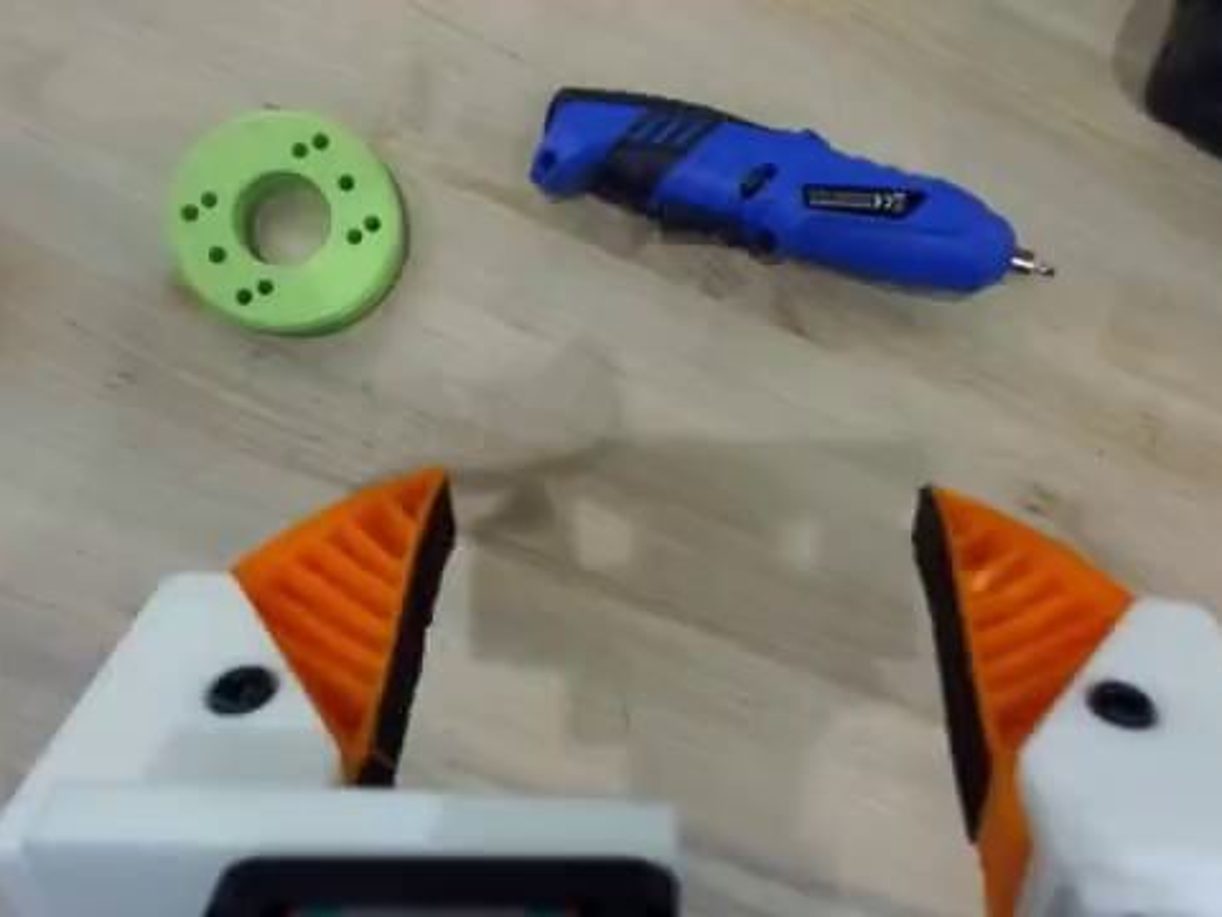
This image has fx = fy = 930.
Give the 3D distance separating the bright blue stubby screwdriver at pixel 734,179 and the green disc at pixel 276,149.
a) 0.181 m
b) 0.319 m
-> a)
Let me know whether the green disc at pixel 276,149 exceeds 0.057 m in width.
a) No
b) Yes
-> b)
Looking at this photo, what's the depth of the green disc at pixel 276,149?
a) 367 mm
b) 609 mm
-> a)
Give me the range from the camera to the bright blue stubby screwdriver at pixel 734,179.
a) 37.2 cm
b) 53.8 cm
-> a)
